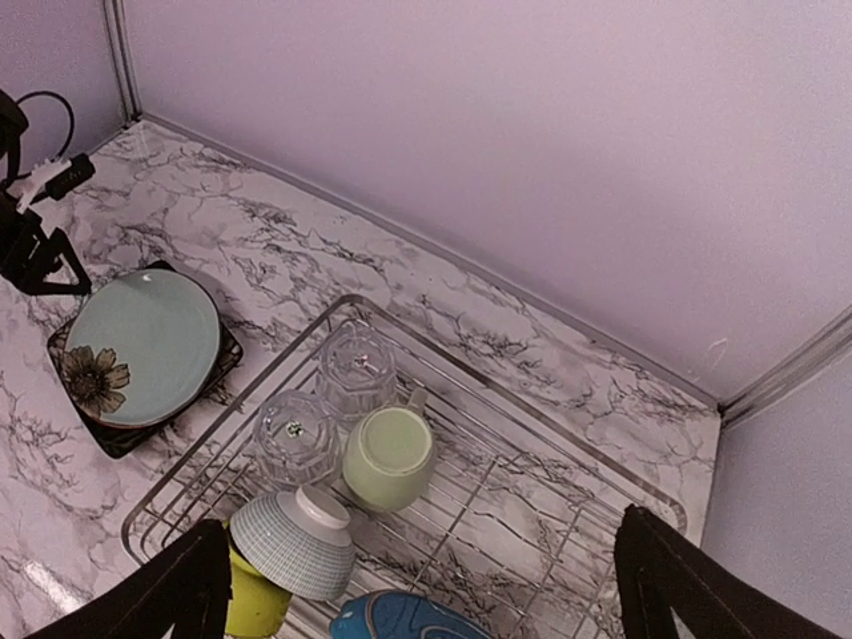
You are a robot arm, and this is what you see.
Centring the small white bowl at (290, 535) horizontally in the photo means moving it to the right.
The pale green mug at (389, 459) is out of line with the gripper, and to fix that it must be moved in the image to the right.
